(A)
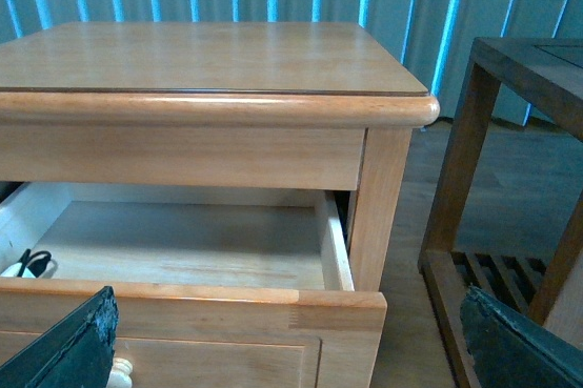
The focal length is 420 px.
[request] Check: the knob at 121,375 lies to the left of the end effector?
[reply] yes
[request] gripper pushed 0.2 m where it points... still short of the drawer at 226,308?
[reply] no
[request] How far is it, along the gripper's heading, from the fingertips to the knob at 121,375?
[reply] about 0.118 m
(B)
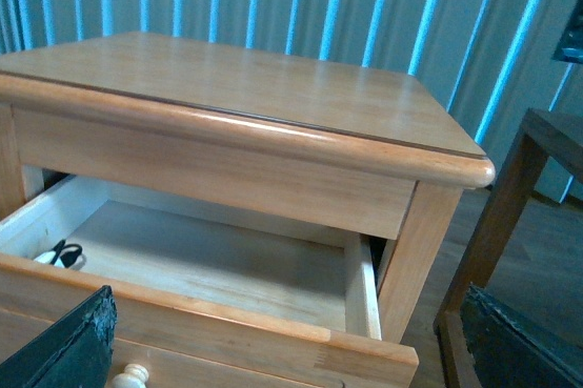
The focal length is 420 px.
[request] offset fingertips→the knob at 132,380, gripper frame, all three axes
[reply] left by 0.089 m / down by 0.186 m / forward by 0.115 m
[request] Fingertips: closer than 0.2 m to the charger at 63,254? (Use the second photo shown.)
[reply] no
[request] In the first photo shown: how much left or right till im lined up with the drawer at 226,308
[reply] left by 0.022 m
